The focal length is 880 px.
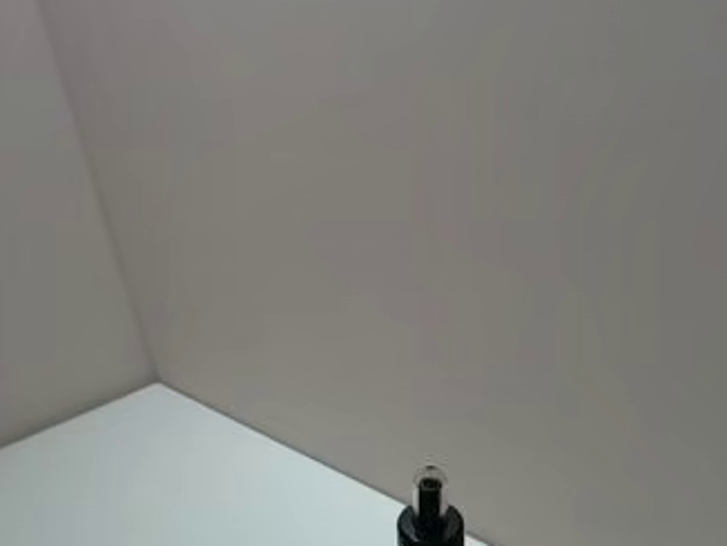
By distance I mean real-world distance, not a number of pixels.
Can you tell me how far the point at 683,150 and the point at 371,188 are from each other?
8.70 inches

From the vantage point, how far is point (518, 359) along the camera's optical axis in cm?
48.9

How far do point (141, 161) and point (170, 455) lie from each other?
0.857ft

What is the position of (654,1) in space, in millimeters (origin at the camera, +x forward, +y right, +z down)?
(351, 116, -108)

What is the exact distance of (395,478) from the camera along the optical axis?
2.071 ft

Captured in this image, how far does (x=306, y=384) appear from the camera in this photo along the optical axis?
0.693m

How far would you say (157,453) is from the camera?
0.777 metres

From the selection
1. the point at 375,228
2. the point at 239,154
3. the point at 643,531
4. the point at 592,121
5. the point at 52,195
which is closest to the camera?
the point at 592,121

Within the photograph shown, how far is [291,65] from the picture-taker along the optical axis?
56.5 cm

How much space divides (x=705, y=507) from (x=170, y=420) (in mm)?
551

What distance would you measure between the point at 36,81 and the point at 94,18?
0.363ft

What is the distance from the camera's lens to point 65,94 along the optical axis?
858mm

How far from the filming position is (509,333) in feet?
1.602

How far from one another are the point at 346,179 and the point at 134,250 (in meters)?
0.394

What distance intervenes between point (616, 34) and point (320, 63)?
0.217 m

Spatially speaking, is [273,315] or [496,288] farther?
[273,315]

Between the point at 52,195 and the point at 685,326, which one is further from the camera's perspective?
the point at 52,195

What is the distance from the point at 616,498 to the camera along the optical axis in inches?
18.13

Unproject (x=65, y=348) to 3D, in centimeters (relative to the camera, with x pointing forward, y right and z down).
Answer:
(89.3, -29.8, 7.7)

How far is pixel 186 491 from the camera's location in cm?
70.2

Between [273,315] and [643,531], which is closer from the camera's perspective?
[643,531]

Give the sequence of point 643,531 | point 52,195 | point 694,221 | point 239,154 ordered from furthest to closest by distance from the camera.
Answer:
point 52,195
point 239,154
point 643,531
point 694,221

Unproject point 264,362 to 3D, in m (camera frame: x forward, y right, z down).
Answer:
(0.736, -0.082, 0.075)
